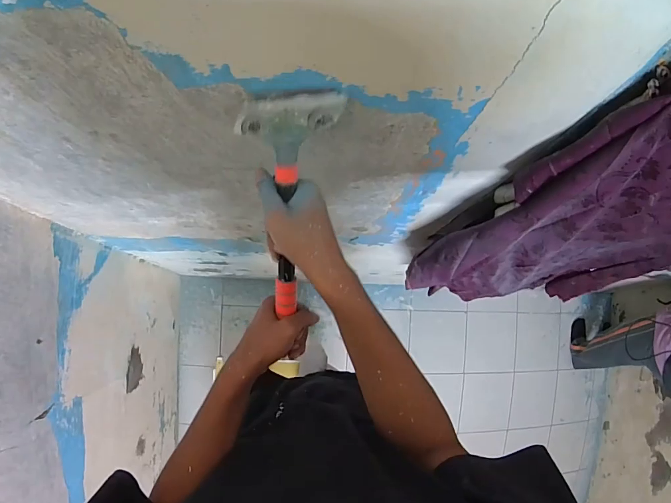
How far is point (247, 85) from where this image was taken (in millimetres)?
338

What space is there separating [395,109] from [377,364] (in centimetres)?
24.8

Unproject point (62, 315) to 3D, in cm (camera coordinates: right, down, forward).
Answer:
(-66.0, 15.2, 82.7)

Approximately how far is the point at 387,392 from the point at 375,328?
0.067 m

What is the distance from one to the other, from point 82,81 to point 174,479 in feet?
1.417

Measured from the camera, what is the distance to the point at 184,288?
1.765m

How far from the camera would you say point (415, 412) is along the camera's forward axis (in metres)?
0.397

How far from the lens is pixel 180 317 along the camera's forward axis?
179.3cm

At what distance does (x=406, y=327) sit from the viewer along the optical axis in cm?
195.7

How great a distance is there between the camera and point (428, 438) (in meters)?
0.392

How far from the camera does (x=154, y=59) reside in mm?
285

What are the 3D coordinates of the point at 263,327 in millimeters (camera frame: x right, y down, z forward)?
(-83, 89, 468)

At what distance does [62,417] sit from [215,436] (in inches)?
26.44

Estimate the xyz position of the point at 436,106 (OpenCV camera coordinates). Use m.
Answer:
(0.103, -0.139, 0.372)

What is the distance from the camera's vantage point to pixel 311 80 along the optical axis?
0.336 metres

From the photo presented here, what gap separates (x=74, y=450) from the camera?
0.811 m
